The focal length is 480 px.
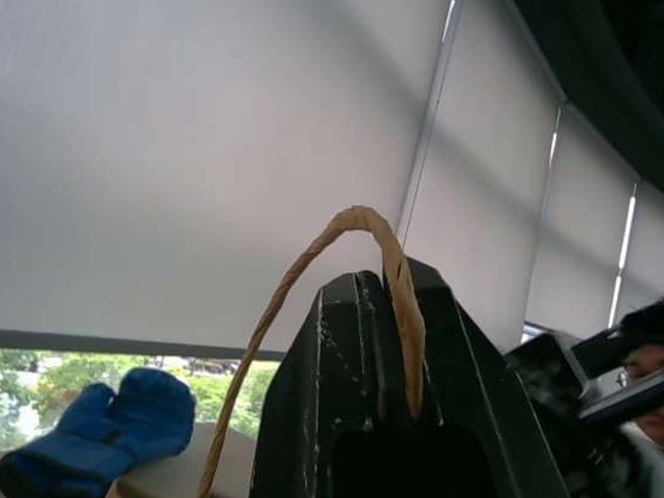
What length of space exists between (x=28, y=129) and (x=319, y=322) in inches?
27.37

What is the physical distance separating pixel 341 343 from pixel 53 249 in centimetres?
71.2

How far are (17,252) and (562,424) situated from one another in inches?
26.47

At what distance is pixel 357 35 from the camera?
103.4cm

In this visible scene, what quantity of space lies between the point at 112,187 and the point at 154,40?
0.243 m

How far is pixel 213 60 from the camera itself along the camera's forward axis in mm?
825

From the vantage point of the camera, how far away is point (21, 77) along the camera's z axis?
601 millimetres

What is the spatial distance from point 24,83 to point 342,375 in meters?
0.713

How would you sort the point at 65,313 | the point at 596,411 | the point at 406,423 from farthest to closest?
the point at 65,313, the point at 596,411, the point at 406,423

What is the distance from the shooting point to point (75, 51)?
0.648 metres

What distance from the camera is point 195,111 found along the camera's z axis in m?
0.813

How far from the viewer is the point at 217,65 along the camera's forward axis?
83.3 centimetres

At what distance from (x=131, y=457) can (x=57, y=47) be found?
21.06 inches

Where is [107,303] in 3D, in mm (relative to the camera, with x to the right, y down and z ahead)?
(-350, 84, 733)

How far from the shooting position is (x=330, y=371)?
6.3 centimetres

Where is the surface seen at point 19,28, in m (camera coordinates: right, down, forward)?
(-0.395, -0.280, 0.592)

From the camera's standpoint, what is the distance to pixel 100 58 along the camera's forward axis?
677mm

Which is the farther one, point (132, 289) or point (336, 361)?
point (132, 289)

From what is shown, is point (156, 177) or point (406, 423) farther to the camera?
point (156, 177)

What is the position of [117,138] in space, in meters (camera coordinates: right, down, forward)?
(-0.327, -0.169, 0.716)

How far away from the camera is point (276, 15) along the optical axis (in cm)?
89.9

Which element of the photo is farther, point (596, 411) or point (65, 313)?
point (65, 313)

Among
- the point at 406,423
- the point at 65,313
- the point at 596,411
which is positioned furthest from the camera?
the point at 65,313
